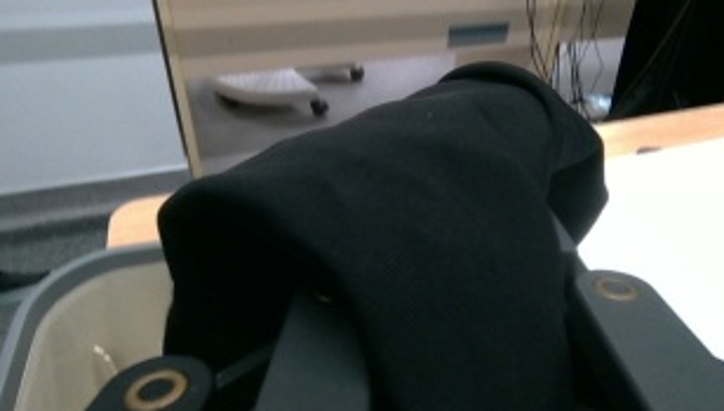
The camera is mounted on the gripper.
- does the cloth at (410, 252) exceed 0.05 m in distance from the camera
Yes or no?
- yes
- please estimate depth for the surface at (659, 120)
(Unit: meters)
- 0.61 m or so.
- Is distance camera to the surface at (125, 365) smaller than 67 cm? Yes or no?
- yes
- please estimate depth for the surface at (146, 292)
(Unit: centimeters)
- Somewhere near 26 cm.
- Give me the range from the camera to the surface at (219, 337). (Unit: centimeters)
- It's about 10 cm away.
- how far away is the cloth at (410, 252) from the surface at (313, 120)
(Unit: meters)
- Approximately 1.82 m.
